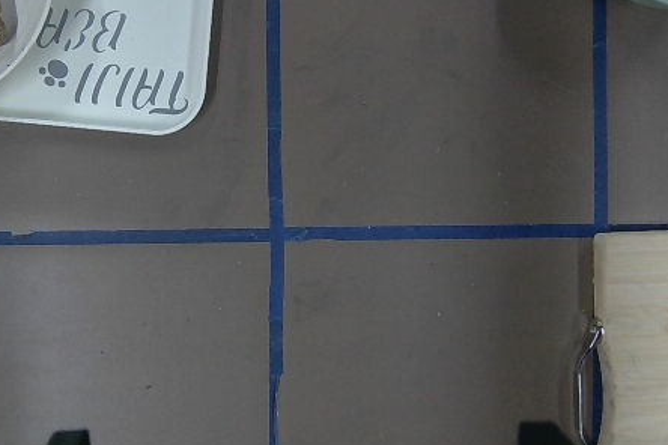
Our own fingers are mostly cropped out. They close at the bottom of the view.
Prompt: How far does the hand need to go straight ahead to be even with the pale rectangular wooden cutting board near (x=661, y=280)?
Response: Approx. 0.332 metres

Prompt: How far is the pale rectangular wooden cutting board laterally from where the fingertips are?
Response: 0.279 metres to the right

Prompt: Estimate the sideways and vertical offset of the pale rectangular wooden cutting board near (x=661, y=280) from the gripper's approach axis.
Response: 0.279 metres to the right / 0.044 metres down

